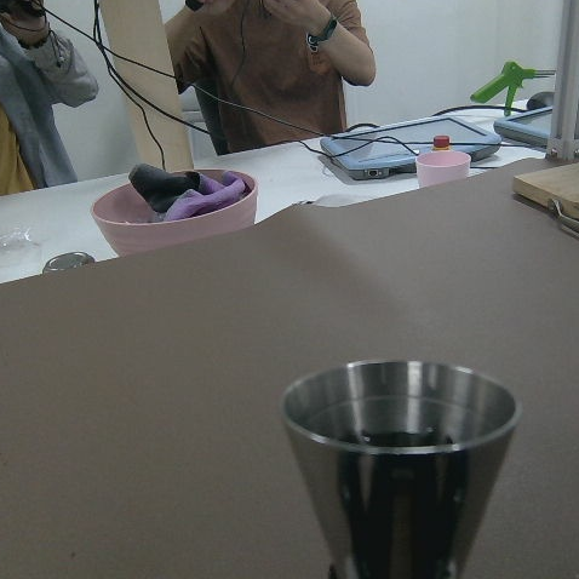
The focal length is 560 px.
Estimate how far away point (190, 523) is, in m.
0.25
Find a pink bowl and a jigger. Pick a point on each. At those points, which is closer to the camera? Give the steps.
Pink bowl: at (121, 212), depth ≈ 70.6 cm
Jigger: at (430, 479), depth ≈ 14.1 cm
Comparison: 14.1 < 70.6
Answer: jigger
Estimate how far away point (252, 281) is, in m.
0.45
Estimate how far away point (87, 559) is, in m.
0.24
